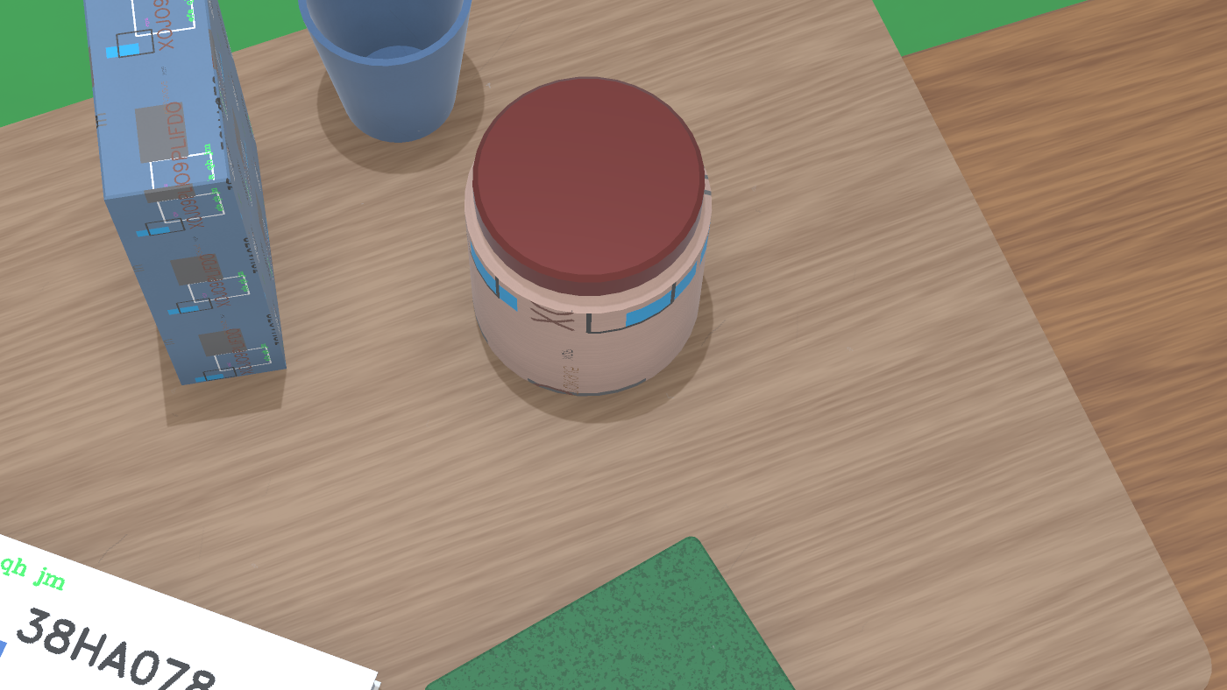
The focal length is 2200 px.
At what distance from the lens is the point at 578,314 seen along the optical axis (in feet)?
2.52

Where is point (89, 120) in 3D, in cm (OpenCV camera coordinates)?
(-21.1, -9.1, 88.6)

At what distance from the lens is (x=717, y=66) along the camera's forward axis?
2.959 feet

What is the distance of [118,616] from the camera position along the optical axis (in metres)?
0.79

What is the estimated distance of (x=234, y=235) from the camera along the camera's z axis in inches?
28.98

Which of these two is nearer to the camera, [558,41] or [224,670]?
[224,670]

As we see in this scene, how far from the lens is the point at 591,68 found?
0.90 m

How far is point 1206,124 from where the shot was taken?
2.944 feet

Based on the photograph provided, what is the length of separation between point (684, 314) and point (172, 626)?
0.711 feet

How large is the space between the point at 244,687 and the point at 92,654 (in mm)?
56

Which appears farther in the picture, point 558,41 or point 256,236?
point 558,41

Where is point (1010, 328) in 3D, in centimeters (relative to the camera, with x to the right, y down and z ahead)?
(15.5, -0.6, 85.7)

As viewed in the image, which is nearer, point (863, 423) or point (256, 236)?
point (256, 236)

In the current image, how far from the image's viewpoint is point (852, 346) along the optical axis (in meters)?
0.85

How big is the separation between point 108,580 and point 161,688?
0.05 m

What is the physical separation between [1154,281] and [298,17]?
67.0cm

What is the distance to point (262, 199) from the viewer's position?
86.4 cm
